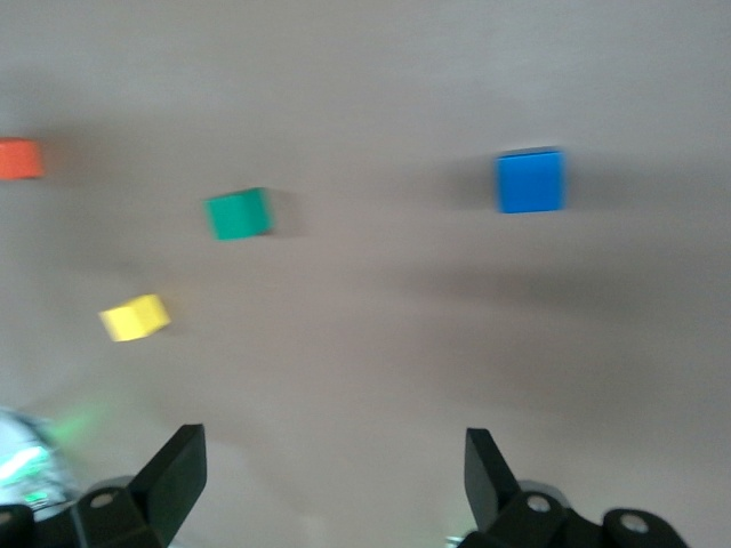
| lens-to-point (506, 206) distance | 0.390 m. |
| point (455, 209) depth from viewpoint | 0.452 m. |
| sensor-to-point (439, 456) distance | 0.571 m. |
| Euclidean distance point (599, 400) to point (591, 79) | 0.320 m. |
